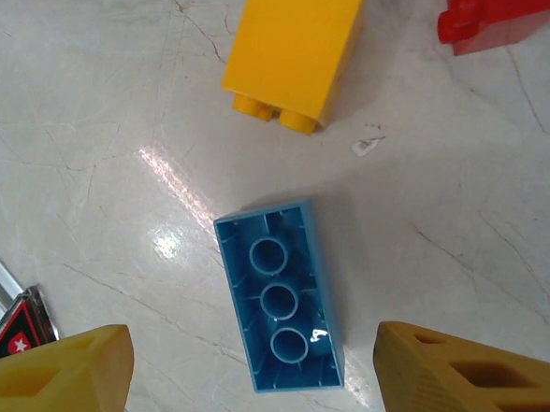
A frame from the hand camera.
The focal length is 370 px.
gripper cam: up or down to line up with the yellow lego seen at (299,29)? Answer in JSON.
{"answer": "up"}
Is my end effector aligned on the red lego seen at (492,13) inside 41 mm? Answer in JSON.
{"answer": false}
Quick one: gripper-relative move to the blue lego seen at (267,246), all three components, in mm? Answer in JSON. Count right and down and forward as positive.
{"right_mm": 6, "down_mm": -2, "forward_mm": 44}
